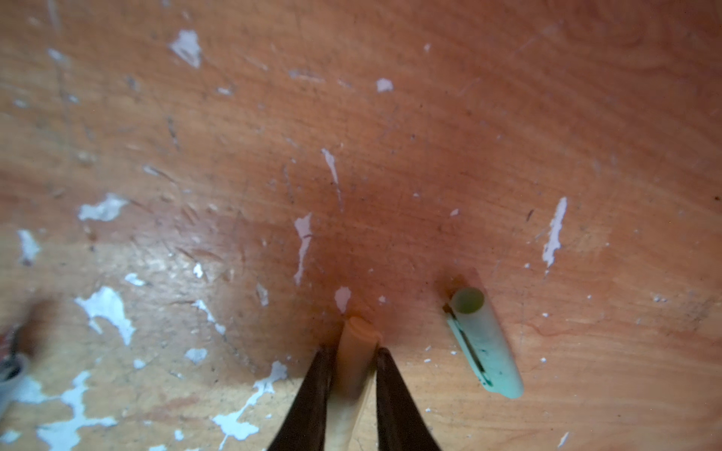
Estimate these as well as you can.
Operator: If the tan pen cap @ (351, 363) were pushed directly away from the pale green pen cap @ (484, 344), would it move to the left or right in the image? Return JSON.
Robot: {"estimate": "left"}
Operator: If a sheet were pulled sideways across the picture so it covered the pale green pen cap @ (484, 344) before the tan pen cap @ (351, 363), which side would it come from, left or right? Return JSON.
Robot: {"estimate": "right"}
